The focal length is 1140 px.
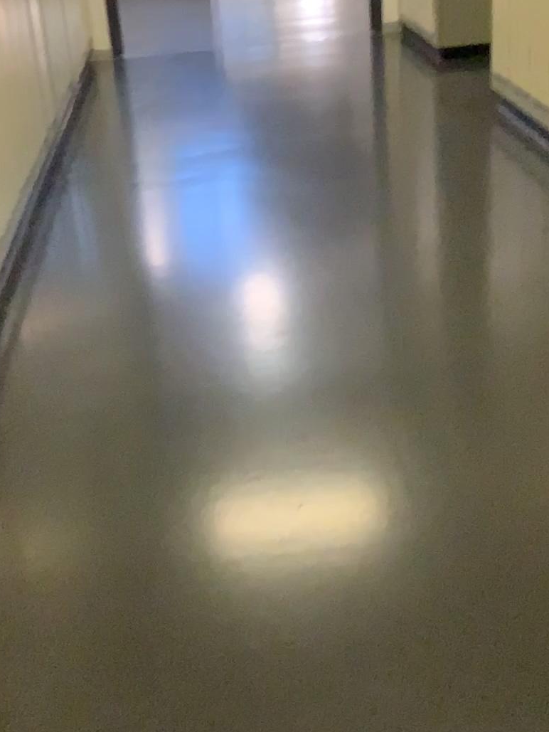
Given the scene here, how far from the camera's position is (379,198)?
475 cm

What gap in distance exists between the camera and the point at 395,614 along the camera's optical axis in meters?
2.30

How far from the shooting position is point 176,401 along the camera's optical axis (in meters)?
3.22

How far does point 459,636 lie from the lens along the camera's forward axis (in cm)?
223

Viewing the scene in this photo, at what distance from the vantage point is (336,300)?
12.5ft

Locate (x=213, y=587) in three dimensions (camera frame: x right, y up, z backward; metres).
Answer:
(-0.13, -0.47, -2.43)

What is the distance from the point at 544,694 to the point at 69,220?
3.23m

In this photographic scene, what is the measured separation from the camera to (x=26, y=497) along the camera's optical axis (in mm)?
2805

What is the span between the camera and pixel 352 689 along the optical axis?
212 centimetres

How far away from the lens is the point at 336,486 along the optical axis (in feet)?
9.03

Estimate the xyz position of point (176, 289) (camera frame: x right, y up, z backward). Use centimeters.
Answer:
(-35, 27, -401)

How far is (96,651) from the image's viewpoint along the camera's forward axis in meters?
2.26

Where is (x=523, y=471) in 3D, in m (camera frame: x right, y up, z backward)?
(0.60, -0.25, -2.75)
